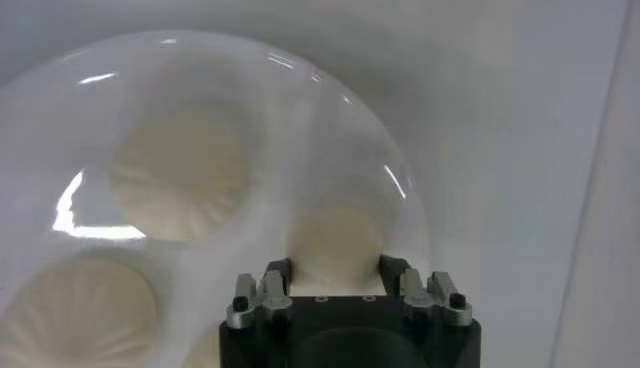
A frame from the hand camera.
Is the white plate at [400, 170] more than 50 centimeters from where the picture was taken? no
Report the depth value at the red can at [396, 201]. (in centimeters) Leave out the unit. no red can in view
